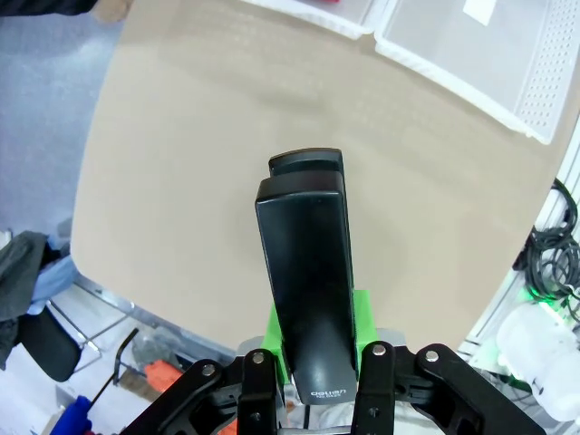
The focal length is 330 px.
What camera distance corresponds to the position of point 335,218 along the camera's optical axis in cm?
9.8

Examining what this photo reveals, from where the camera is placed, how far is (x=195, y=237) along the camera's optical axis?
0.401 m

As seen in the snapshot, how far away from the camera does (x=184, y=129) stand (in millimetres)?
362

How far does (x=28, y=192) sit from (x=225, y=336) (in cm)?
171.7

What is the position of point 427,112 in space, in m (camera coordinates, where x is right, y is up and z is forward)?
(0.153, 0.123, 0.334)

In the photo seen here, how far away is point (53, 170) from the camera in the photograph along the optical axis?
53.65 inches

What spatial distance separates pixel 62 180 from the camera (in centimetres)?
137.4

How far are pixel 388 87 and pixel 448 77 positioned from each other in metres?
0.085

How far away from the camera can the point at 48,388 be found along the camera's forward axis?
202.0 cm

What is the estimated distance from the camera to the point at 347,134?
350mm

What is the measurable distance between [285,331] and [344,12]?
1.104 ft

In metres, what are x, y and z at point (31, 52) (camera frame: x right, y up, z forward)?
(-1.390, 0.912, 1.181)

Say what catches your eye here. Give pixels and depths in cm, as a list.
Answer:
- black stapler [304,263]: 10.4 cm

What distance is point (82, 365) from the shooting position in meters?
1.778

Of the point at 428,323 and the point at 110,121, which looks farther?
the point at 428,323

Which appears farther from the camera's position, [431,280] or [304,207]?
[431,280]

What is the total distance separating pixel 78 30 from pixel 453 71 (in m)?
1.638

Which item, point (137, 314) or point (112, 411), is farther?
point (112, 411)
